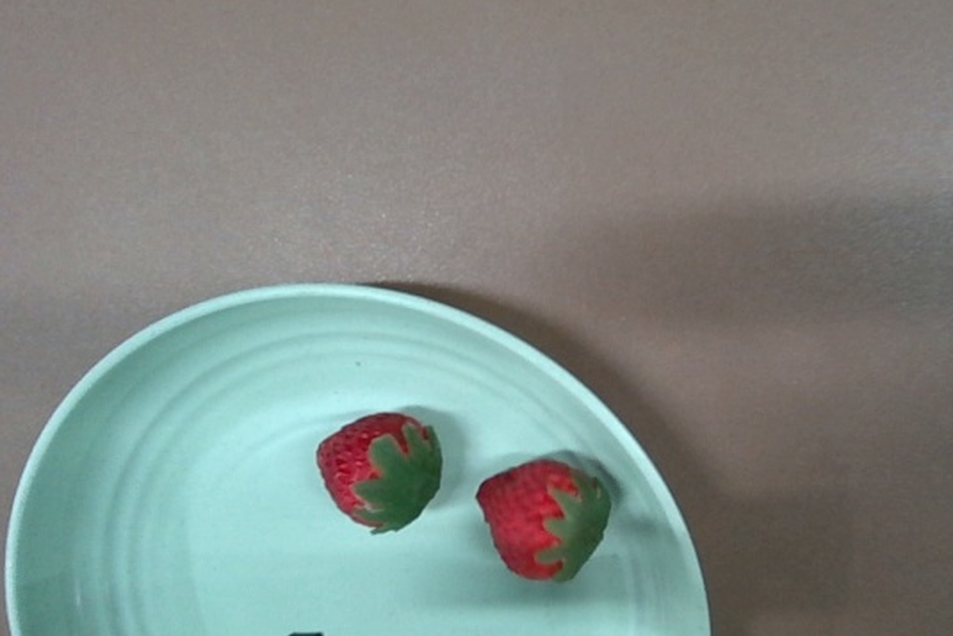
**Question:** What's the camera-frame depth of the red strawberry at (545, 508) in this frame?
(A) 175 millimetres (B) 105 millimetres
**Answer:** A

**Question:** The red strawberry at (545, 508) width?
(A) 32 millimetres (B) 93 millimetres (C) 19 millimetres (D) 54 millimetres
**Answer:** A

